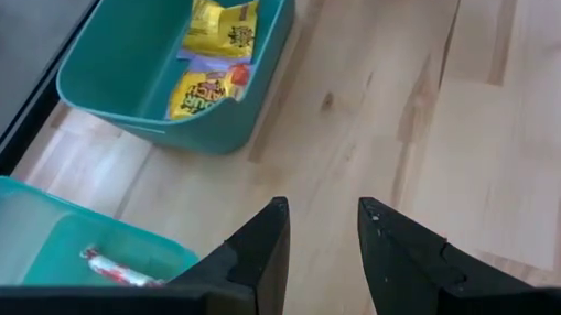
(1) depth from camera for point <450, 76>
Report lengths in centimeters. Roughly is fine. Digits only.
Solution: 28
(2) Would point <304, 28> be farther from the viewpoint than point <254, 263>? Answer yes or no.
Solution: yes
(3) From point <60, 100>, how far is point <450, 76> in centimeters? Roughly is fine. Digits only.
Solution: 38
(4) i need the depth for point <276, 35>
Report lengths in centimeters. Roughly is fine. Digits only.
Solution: 29
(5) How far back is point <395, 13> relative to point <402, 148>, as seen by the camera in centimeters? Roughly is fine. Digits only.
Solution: 5
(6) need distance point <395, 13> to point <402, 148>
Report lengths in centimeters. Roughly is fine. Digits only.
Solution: 13
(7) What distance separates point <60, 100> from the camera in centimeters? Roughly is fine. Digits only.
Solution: 37
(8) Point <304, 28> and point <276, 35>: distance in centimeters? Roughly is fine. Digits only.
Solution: 6
